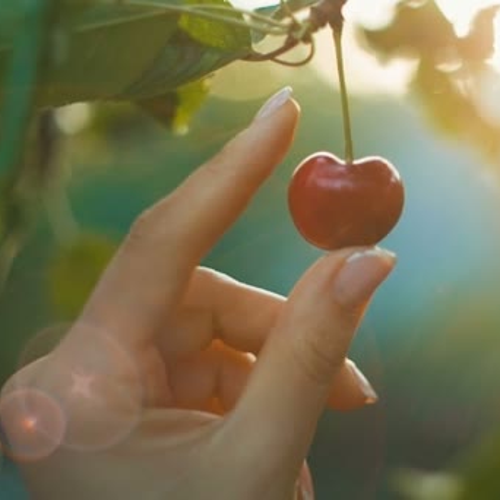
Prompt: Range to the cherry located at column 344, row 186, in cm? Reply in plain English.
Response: Looking through the camera, the cherry located at column 344, row 186 is about 39.2 cm away.

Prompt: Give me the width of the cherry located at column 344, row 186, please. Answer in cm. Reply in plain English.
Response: The real width of the cherry located at column 344, row 186 is roughly 2.4 cm.

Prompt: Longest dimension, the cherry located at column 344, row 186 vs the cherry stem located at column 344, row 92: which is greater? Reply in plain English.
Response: The bigger of the two, the cherry located at column 344, row 186 or the cherry stem located at column 344, row 92, is the cherry.

